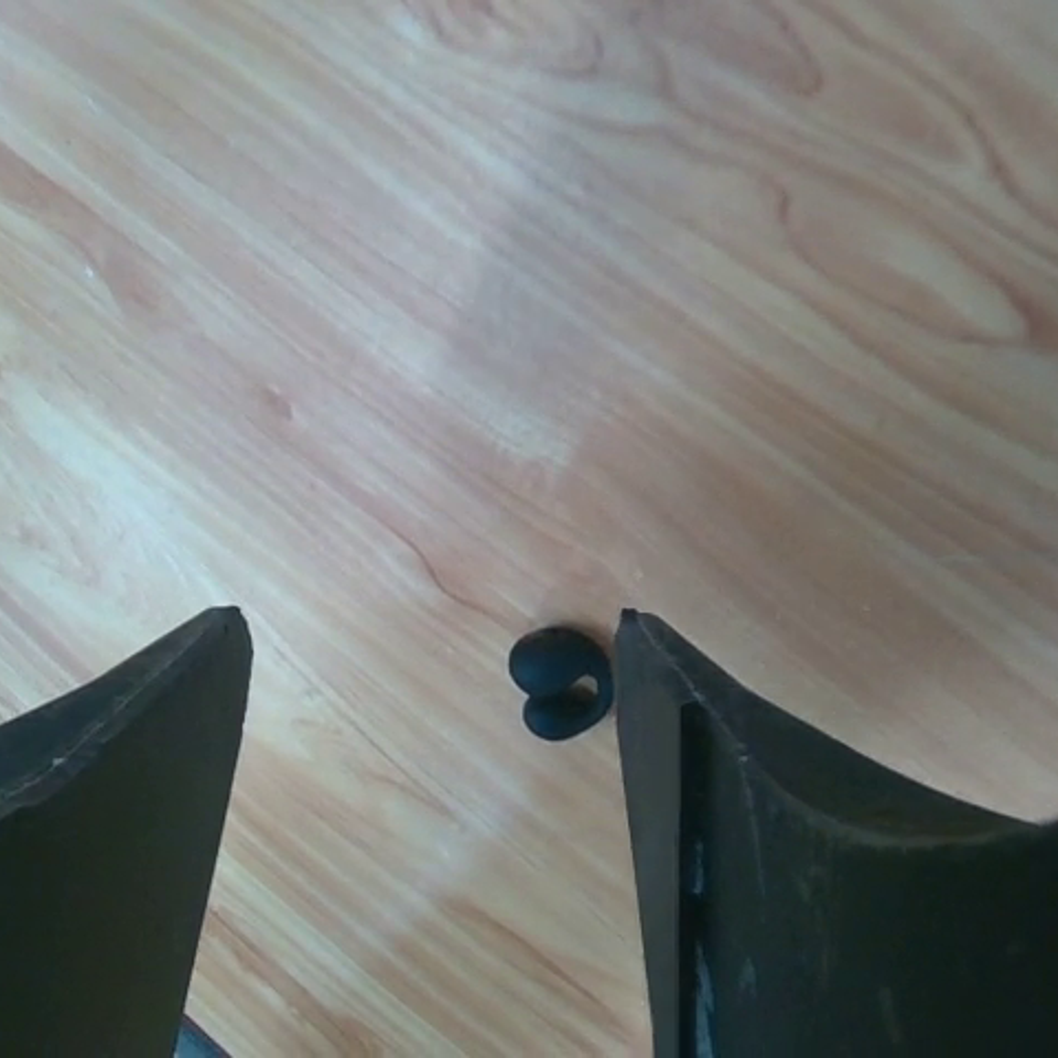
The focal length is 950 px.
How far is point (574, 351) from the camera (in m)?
0.19
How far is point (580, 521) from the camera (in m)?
0.20
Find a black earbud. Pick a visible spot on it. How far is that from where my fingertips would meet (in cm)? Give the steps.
Where the fingertips would meet: pixel (417, 638), depth ≈ 14.9 cm
Black earbud: pixel (558, 660), depth ≈ 20.9 cm
Forward = object depth − fingertip depth = 20.9 − 14.9 = 6.0 cm
Right of the fingertips ≈ 2.9 cm
Down from the fingertips ≈ 1.2 cm
Total distance = √(forward² + right² + down²) = √(6.0² + 2.9² + 1.2²) = 6.8 cm
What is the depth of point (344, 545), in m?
0.24
